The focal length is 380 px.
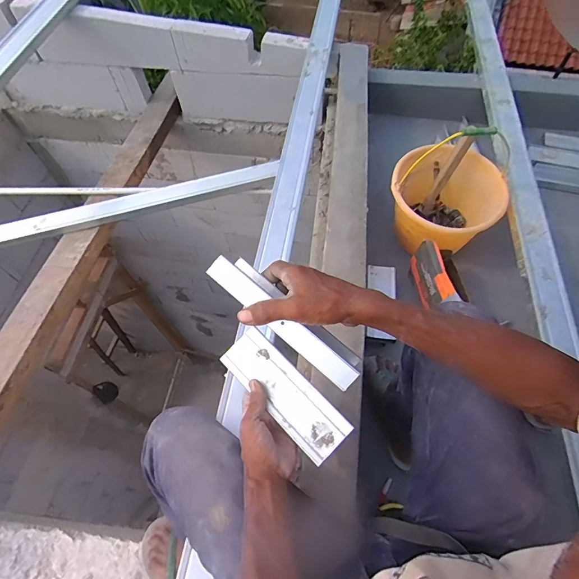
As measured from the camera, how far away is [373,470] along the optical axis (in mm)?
829

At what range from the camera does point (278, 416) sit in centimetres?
55.8

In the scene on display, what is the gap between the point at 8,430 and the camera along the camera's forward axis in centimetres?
210.2

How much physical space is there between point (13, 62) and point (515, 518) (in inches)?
62.04

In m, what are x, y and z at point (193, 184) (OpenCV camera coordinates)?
(-0.319, -0.351, 1.272)

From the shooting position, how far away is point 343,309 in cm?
42.2

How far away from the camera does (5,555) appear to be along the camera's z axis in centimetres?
89.7

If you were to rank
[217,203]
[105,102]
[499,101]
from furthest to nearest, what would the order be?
[217,203] → [105,102] → [499,101]

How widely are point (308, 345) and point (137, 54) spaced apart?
151.6 centimetres

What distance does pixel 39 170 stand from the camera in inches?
76.83

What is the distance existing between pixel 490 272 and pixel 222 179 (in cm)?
86.1

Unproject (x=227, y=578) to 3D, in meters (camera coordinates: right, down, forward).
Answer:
(-0.081, 0.376, 0.498)

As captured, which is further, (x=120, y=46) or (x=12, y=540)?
(x=120, y=46)

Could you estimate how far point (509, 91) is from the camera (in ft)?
4.135

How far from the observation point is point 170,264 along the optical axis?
9.117 ft

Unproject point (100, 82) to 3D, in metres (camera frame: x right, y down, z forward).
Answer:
(-0.775, -0.849, 1.567)

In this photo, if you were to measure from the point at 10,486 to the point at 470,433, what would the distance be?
8.348 ft

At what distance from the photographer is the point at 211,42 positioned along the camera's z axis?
1.351 metres

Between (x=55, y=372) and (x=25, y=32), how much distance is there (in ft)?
5.978

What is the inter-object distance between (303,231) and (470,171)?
1024 mm

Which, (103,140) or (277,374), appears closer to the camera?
(277,374)

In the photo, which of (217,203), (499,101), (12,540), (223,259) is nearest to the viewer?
(223,259)

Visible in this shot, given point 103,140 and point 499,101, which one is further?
point 103,140
